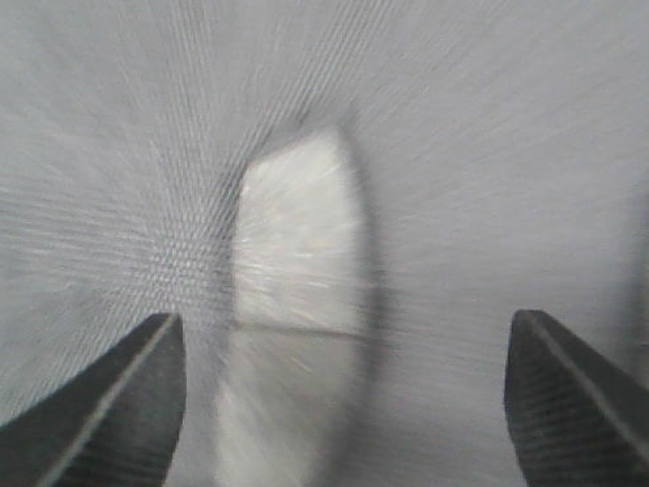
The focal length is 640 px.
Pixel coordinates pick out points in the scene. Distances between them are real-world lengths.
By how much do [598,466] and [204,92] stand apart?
0.14 m

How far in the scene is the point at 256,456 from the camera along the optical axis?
19.7 centimetres

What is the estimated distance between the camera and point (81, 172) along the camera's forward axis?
0.606ft

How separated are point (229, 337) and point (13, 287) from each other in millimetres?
64

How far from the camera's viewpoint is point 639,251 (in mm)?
177

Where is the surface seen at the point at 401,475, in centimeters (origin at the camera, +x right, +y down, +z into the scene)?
(2.3, 6.8, 19.6)

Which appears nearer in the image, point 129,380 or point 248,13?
point 129,380

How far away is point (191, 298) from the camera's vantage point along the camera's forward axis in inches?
7.47

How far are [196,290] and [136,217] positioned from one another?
2.7 cm

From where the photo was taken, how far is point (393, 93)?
176 mm

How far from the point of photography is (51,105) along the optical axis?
18.2 cm

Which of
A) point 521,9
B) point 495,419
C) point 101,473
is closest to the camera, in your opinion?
point 101,473

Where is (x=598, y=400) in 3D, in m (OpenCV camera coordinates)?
(0.037, 0.021, 0.087)

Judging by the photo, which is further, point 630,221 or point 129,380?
point 630,221

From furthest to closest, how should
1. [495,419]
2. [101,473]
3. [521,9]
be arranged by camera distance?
1. [495,419]
2. [521,9]
3. [101,473]

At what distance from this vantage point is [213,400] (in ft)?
0.64

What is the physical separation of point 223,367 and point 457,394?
6.8 centimetres

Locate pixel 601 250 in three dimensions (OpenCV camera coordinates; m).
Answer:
(0.078, 0.002, 0.180)

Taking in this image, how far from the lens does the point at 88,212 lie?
0.613 feet

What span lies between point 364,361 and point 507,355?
81 mm

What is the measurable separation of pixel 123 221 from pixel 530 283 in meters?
0.12

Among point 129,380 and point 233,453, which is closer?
point 129,380

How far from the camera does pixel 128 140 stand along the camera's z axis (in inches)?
7.18
